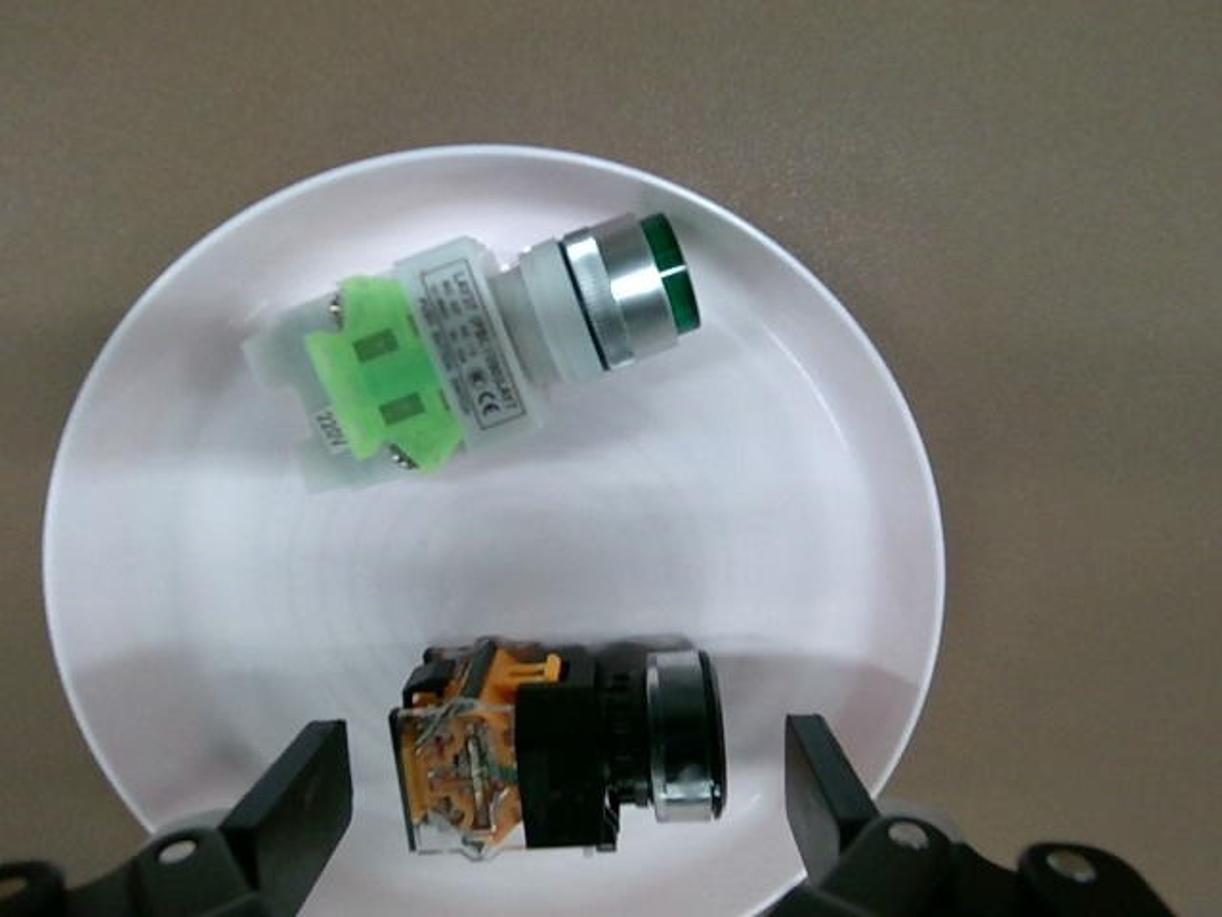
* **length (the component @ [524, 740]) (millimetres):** 66
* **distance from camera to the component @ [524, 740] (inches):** 5.8
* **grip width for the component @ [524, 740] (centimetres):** 3.9
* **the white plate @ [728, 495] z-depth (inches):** 6.6
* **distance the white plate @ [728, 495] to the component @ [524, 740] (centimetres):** 6.8
